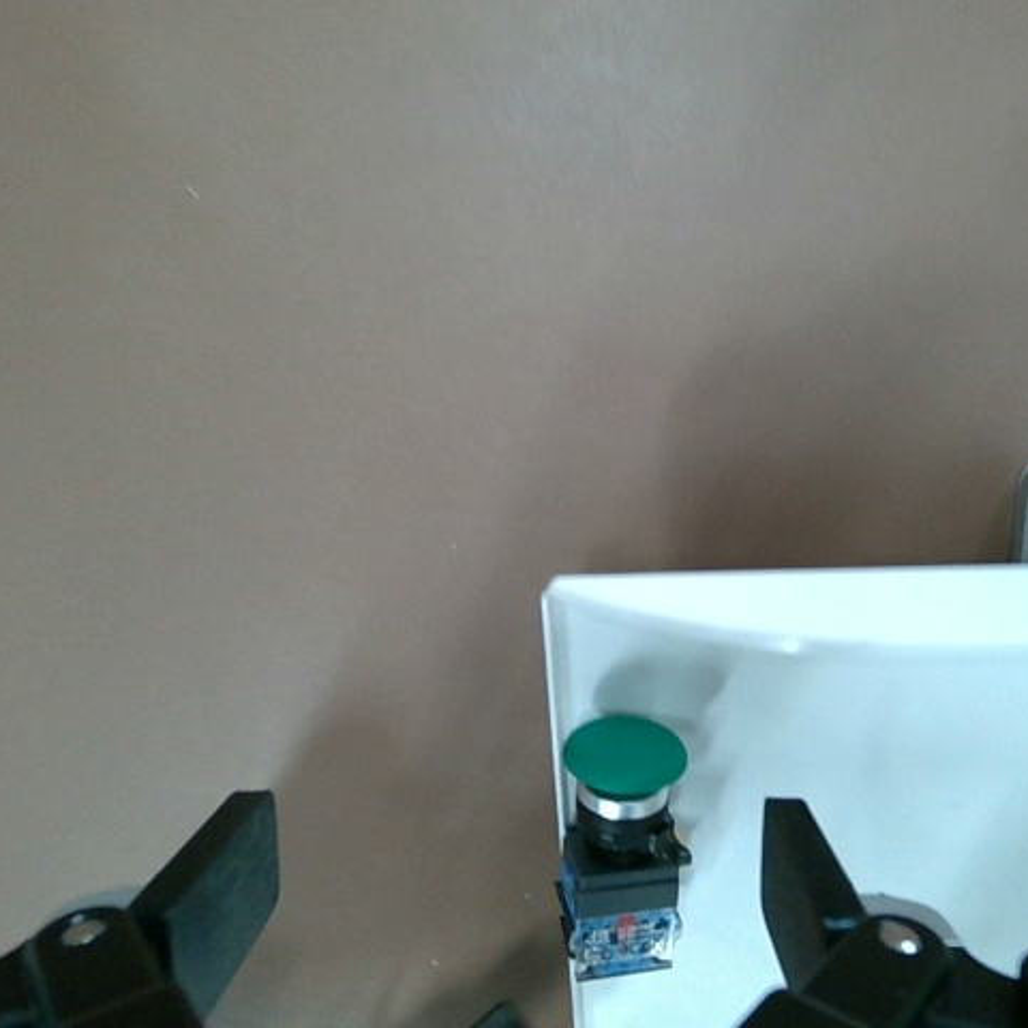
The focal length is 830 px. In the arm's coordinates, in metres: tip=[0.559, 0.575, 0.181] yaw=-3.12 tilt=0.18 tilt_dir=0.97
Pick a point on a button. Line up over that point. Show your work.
Button: at (624, 823)
Going straight down, the gripper lands at: (577, 624)
Error right in the picture ≈ 0.016 m
Error up in the picture ≈ -0.056 m
Picture right, in the arm's axes = (cos(yaw), sin(yaw)) = (cos(-3.12), sin(-3.12)) = (-1.000, -0.022)
Picture up, in the arm's axes = (-sin(yaw), cos(yaw)) = (0.022, -1.000)
Move = error right · picture right + error up · picture up = 0.016 · (-1.000, -0.022) + (-0.056) · (0.022, -1.000) = (-0.017, 0.056) m
New position = tip + move = (0.559, 0.575) + (-0.017, 0.056) = (0.542, 0.631) m
Length of the move = √((-0.017)² + 0.056²) = 0.059 m
Already lined up (within 0.02 m)? 0.059 ≥ 0.02, so no
